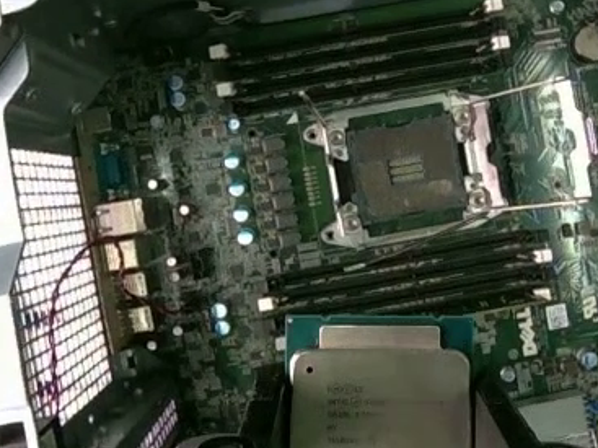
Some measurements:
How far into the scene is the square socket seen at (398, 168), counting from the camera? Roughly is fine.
14 in.
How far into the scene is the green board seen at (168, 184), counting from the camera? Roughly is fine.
14 in.
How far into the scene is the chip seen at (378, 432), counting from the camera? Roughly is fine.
6 in.
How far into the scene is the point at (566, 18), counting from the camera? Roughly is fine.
13 in.
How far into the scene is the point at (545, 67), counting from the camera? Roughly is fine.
13 in.
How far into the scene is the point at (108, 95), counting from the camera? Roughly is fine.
14 in.
